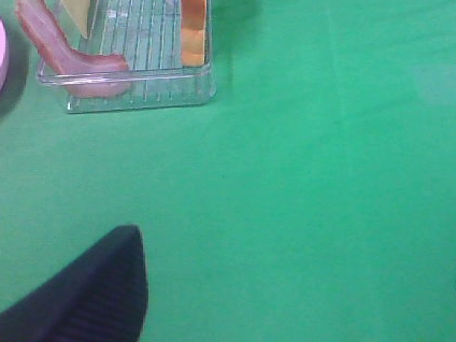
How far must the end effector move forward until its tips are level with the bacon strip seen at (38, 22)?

12.5 inches

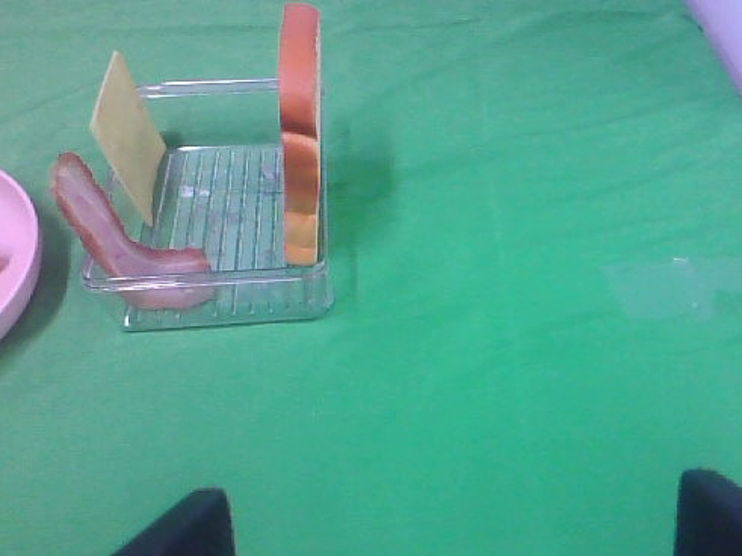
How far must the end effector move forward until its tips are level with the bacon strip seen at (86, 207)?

12.6 inches

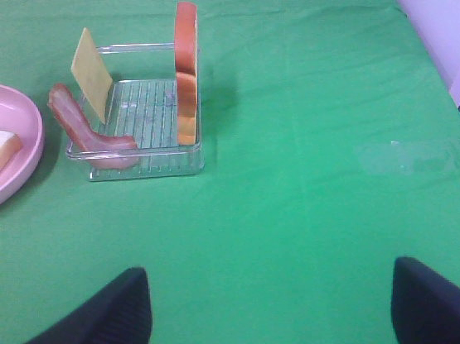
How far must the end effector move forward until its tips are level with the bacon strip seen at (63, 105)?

12.4 inches

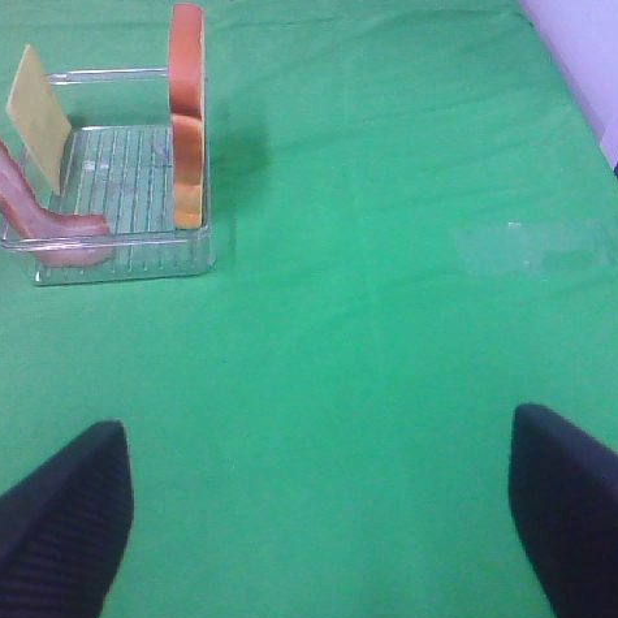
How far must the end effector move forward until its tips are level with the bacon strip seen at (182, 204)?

13.9 inches

